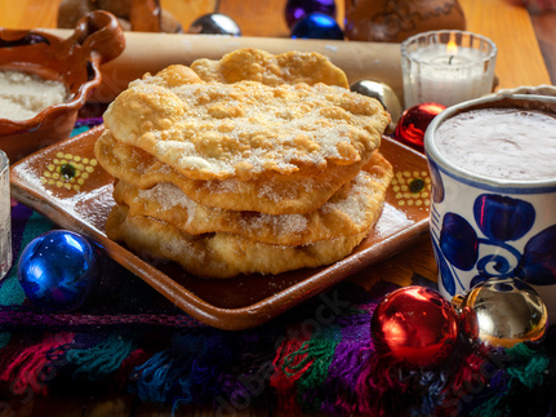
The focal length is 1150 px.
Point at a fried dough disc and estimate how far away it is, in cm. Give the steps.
Location: (245, 123)
Edges: (103, 118), (385, 125)
Apparent size = √((385 - 103)² + (125 - 118)²) = 282 px
Real size ≈ 15.0 cm
Depth = focal length · real size / apparent size = 1150 · 15.0 / 282 = 61.2 cm
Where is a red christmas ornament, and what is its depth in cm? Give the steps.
Location: (414, 327)
Edges: (372, 318), (457, 336)
Apparent size = √((457 - 372)² + (336 - 318)²) = 87 px
Real size ≈ 4.2 cm
Depth = focal length · real size / apparent size = 1150 · 4.2 / 87 = 55.5 cm
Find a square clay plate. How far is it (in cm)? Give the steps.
Location: (204, 293)
Edges: (14, 196), (425, 231)
Apparent size = √((425 - 14)² + (231 - 196)²) = 412 px
Real size ≈ 23.0 cm
Depth = focal length · real size / apparent size = 1150 · 23.0 / 412 = 64.2 cm
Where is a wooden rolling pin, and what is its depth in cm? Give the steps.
Location: (218, 45)
Edges: (48, 30), (399, 56)
Apparent size = √((399 - 48)² + (56 - 30)²) = 352 px
Real size ≈ 26.1 cm
Depth = focal length · real size / apparent size = 1150 · 26.1 / 352 = 85.3 cm
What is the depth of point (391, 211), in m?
0.67
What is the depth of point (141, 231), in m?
0.62
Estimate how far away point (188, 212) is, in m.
0.60
